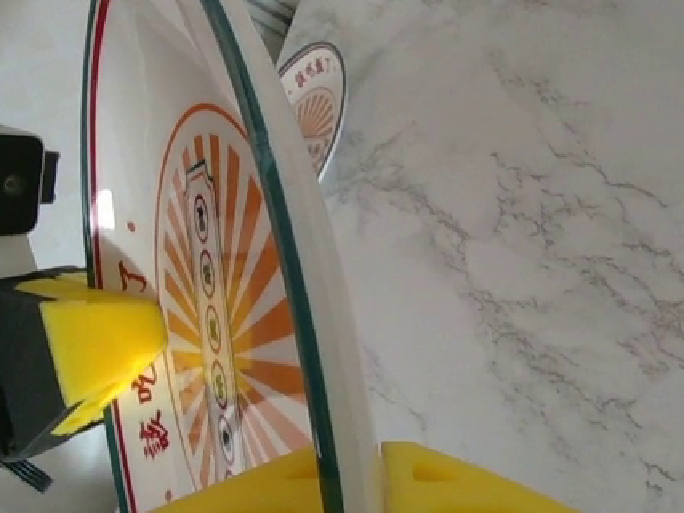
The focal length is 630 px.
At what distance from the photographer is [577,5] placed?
13.96 inches

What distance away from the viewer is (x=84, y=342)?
7.92 inches

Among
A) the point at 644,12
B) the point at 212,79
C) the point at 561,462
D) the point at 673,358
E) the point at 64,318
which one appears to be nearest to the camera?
the point at 212,79

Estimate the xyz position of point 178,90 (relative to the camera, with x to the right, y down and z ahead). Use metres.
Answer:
(-0.039, -0.039, 0.149)

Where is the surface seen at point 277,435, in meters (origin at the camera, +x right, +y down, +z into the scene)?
(-0.013, 0.037, 0.132)

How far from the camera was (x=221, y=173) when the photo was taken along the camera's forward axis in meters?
0.14

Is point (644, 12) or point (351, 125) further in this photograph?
point (351, 125)

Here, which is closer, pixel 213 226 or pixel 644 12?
pixel 213 226

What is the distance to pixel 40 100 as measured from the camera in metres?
0.67

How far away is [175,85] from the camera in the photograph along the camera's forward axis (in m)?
0.15

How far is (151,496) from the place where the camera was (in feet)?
0.68

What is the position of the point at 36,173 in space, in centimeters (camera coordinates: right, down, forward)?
(-12.6, -3.4, 26.1)

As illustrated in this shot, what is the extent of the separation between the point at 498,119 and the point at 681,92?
0.12 m

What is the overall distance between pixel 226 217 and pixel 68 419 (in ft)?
0.37

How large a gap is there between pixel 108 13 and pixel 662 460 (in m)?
0.25

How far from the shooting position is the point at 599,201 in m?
0.30

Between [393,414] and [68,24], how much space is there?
54.8 cm

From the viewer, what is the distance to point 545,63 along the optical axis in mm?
363

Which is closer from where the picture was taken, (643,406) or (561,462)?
(643,406)

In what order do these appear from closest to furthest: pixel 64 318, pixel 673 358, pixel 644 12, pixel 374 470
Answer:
pixel 374 470, pixel 64 318, pixel 673 358, pixel 644 12

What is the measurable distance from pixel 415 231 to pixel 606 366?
0.550ft

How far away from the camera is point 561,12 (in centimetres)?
36.4

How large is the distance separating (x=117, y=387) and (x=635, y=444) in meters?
0.20
